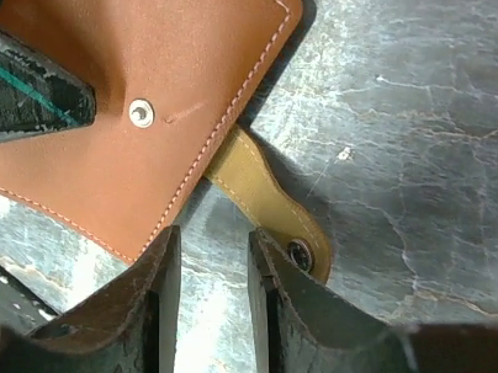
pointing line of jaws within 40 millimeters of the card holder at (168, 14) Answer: Nope.
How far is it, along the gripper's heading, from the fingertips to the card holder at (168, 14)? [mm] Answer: 41 millimeters in the pointing direction.
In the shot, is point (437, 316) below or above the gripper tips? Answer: In the shot, point (437, 316) is below the gripper tips.
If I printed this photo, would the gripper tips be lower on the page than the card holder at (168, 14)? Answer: Yep.
